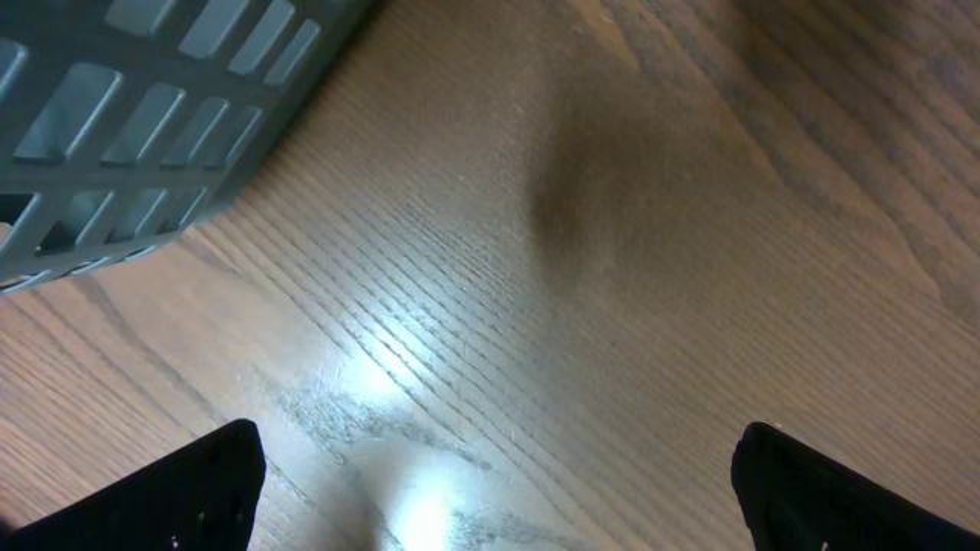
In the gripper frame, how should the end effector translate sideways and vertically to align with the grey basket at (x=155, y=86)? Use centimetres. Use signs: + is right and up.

-8.5, 6.1

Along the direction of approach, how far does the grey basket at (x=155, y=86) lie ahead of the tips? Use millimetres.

62

